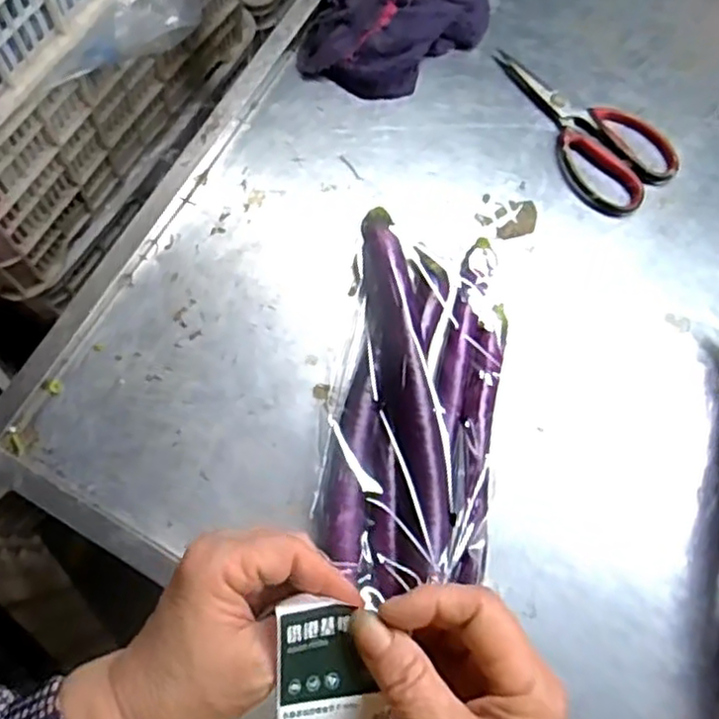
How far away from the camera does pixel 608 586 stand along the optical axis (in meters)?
0.528

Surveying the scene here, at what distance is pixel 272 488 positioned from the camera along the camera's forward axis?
1.701 feet

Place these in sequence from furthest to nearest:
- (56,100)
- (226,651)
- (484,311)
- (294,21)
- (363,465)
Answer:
(56,100) > (294,21) > (484,311) > (363,465) > (226,651)

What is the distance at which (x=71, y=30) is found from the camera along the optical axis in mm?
706

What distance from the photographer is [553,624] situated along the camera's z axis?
513mm

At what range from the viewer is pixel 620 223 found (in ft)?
2.004

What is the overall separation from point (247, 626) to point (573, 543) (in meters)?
0.301

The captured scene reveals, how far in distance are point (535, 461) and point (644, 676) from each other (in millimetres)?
161

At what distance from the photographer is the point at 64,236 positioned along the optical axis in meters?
0.939

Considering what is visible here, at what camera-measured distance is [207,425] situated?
52.0 cm

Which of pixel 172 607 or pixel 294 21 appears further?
pixel 294 21

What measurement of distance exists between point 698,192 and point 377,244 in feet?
1.012

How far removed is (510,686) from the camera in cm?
29.1

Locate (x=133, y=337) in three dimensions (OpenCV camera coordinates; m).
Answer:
(-0.181, -0.017, 0.532)

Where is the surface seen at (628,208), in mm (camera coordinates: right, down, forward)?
(235, -134, 611)

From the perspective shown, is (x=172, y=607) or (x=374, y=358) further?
(x=374, y=358)

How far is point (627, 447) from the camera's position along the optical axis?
56.7 centimetres

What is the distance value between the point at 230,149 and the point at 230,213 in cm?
6.7

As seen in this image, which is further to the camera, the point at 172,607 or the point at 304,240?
the point at 304,240

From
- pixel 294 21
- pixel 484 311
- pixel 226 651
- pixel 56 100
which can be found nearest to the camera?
pixel 226 651

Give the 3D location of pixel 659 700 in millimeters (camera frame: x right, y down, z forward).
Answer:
(207, 236, 512)

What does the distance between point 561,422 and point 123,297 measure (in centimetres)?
36.5

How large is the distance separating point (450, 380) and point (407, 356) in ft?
0.157
